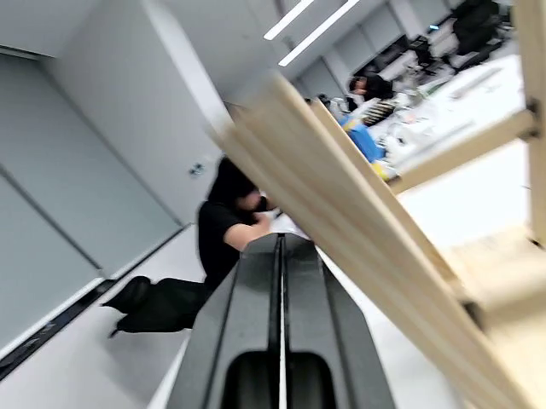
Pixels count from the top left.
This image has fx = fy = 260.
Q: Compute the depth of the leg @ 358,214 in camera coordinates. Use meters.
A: 0.09 m
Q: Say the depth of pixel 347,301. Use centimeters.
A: 6 cm
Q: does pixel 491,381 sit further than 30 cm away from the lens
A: No
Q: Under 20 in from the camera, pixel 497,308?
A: Yes
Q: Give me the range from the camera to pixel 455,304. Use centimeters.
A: 10 cm
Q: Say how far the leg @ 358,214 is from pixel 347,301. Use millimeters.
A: 32 mm
